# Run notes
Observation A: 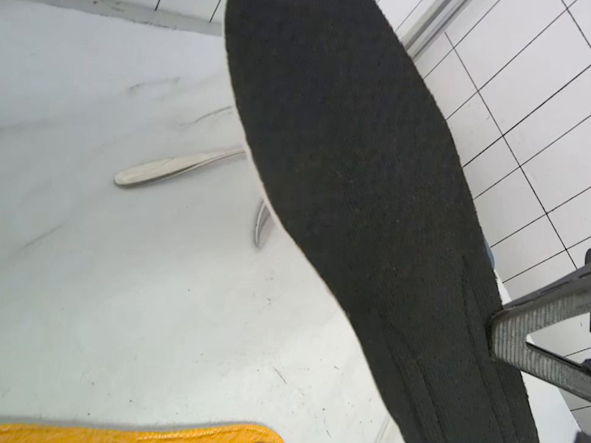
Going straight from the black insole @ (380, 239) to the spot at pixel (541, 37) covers 55.9 cm.
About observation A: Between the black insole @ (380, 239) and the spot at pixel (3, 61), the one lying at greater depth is the spot at pixel (3, 61).
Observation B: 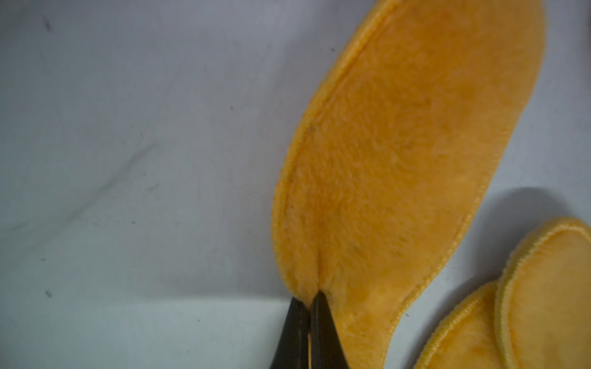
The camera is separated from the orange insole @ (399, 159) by 8.1 cm.
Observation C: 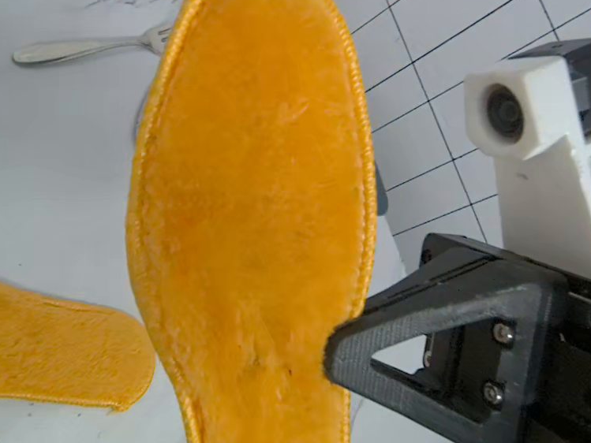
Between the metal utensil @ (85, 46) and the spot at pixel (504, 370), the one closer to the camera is the spot at pixel (504, 370).
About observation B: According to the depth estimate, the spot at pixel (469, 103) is 7.7 cm from the camera.
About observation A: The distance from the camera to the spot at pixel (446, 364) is 12.1 cm.
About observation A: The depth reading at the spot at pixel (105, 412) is 27.8 cm.
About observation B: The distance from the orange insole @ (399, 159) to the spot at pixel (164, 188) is 9.1 cm.
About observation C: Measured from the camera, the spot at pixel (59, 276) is 35.6 cm away.
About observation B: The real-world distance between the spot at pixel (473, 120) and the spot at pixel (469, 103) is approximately 0.7 cm.
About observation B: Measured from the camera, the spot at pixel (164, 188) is 7.9 cm away.
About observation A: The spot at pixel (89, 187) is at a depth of 33.4 cm.
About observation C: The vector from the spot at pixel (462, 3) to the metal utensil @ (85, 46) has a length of 46.3 cm.
